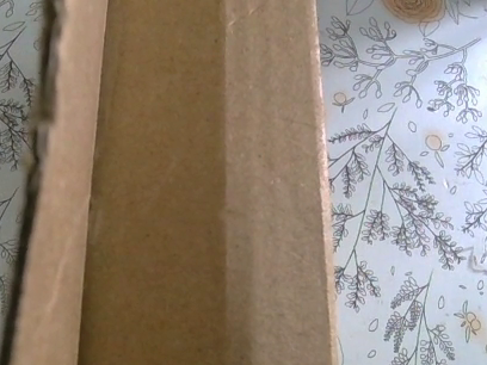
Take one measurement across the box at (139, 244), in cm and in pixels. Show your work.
True size ≈ 4.3 cm
Opposite edges: (27, 245), (331, 244)
Size in pixels = sqrt((331 - 27)^2 + (245 - 244)^2) = 304 px
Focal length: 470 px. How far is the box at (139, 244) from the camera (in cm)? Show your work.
Depth = focal length * true size / size in pixels = 470 * 4.3 / 304 = 6.6 cm
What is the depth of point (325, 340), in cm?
6.5
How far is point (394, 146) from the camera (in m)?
0.243
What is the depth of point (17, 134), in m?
0.225
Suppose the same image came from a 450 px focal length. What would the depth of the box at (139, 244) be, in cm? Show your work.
Depth = focal length * true size / size in pixels = 450 * 4.3 / 304 = 6.4 cm
